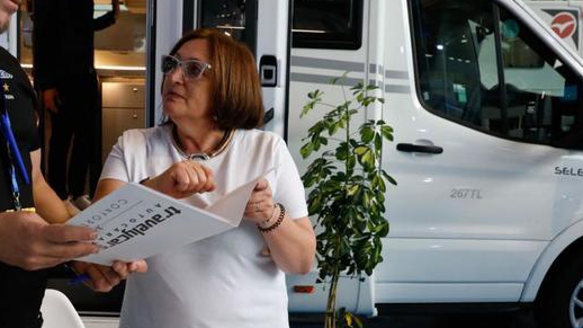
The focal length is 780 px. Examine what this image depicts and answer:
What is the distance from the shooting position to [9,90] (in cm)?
141

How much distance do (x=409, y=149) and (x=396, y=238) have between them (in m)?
0.43

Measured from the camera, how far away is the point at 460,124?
3728 mm

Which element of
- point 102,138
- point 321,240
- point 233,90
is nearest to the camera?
point 233,90

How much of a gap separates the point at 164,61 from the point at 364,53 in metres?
1.74

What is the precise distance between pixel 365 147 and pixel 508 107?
0.94 m

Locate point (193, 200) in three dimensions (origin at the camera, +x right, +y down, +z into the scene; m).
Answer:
(-0.20, 0.07, 1.60)

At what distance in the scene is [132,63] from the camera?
623 cm

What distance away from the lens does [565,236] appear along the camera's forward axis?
3855 millimetres

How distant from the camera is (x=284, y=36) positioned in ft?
10.8

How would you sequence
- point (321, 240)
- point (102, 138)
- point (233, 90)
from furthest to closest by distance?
point (102, 138) → point (321, 240) → point (233, 90)

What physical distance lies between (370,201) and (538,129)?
3.58ft

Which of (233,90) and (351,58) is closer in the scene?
(233,90)

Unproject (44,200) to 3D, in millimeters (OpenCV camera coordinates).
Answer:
(-507, 74, 1580)

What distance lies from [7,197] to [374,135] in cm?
215

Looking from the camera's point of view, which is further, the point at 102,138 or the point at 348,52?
the point at 102,138

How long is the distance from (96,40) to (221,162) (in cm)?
482

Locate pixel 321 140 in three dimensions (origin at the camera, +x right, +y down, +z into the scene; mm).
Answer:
(124, -98, 3284)

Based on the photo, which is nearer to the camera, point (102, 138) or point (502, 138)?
point (502, 138)

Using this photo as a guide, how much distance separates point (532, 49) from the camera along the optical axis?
12.9 ft

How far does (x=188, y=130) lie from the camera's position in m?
1.86

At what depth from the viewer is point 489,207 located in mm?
3751

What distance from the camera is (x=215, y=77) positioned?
1833 mm
